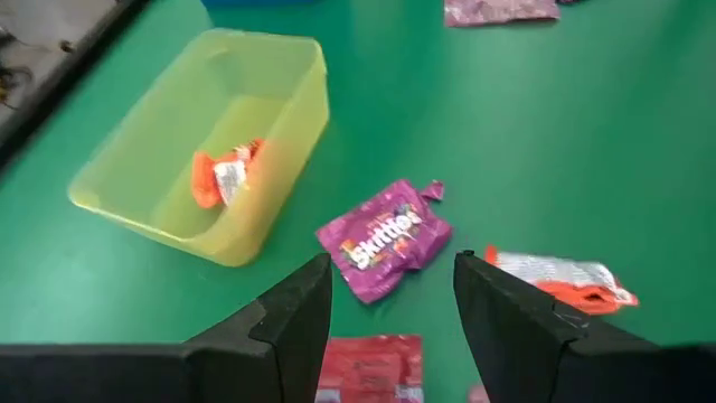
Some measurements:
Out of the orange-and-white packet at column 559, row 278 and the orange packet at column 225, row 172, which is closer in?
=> The orange-and-white packet, I think.
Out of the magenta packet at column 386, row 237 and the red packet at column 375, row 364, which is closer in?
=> The red packet, I think.
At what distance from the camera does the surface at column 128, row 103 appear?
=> Close to 39.1 cm.
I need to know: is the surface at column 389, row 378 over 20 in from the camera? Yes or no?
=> No.
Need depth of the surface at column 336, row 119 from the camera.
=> Depth: 33.0 cm.
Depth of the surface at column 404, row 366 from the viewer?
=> The surface at column 404, row 366 sits about 21.6 cm away.
